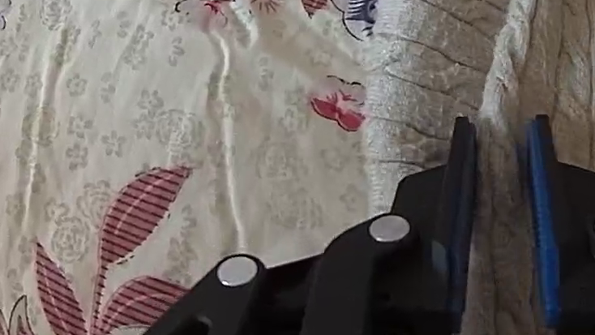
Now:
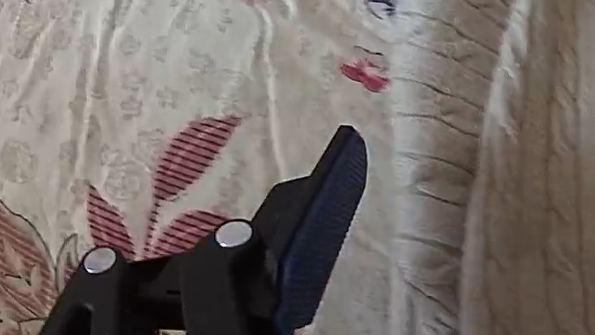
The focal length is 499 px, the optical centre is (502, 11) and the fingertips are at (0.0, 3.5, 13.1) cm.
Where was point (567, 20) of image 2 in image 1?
[579, 14]
